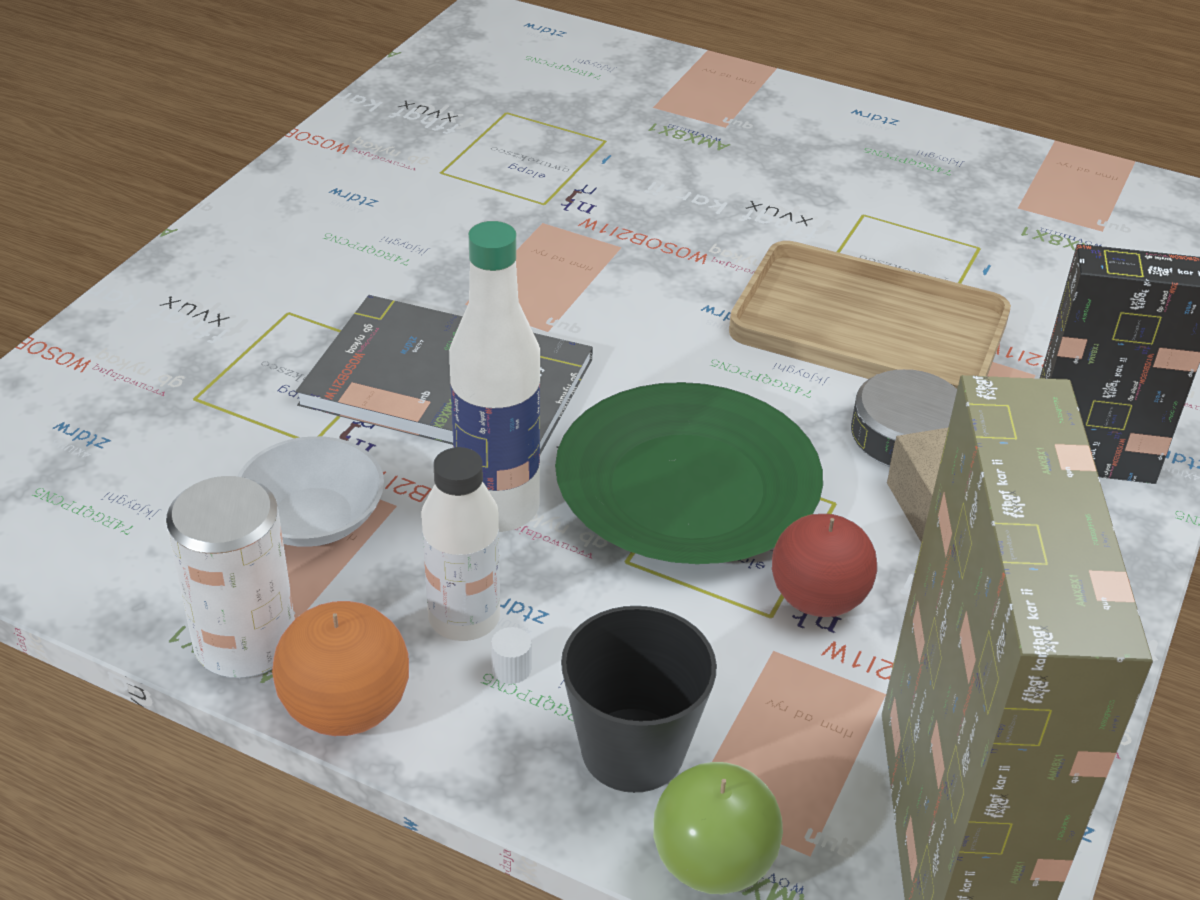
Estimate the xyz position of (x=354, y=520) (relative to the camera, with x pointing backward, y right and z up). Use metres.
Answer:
(-1.111, -0.172, -0.049)

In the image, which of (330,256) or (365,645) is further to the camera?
(330,256)

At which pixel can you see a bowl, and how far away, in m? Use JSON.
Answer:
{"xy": [318, 487], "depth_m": 1.139}

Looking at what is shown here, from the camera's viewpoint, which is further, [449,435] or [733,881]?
[449,435]

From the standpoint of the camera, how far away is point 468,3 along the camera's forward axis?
1.715 meters

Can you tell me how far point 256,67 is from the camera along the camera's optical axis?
307.3cm

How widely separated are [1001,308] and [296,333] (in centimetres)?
57.9

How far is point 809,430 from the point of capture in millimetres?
1208

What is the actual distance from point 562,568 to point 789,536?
0.160 meters

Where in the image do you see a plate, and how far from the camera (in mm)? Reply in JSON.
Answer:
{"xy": [688, 472], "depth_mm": 1163}

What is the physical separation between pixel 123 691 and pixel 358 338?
1.156 feet

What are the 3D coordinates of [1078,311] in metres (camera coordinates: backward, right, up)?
(-1.083, 0.327, 0.095)

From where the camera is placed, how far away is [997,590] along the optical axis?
723 mm

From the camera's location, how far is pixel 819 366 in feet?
4.154

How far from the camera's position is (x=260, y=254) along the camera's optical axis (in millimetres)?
1358

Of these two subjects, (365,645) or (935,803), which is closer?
(935,803)

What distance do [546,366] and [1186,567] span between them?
491 mm

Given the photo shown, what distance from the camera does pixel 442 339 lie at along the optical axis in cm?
125.4

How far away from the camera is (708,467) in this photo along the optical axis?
3.830ft
